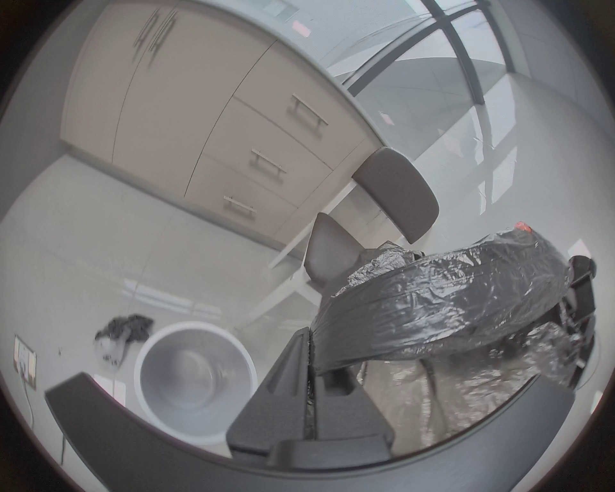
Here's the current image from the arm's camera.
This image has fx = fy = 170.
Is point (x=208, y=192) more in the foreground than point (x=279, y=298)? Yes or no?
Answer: no
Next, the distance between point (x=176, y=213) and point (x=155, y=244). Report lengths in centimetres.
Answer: 20.7 centimeters
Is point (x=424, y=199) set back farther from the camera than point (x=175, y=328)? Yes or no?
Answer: yes
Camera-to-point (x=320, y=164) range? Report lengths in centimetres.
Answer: 59.9 centimeters
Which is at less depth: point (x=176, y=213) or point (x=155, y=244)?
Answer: point (x=155, y=244)
